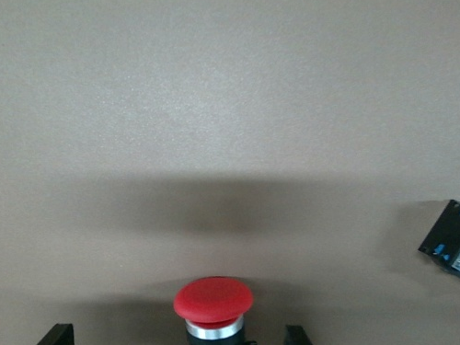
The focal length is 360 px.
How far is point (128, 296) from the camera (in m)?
0.194
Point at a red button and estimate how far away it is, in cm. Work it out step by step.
Pixel: (211, 302)
Edges: (174, 302), (251, 302)
Apparent span = 251 - 174 = 77 px
Physical span ≈ 3.7 cm
Depth = focal length * physical span / apparent span = 360 * 3.7 / 77 = 17.3 cm
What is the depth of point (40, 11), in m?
0.177
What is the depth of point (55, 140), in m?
0.185
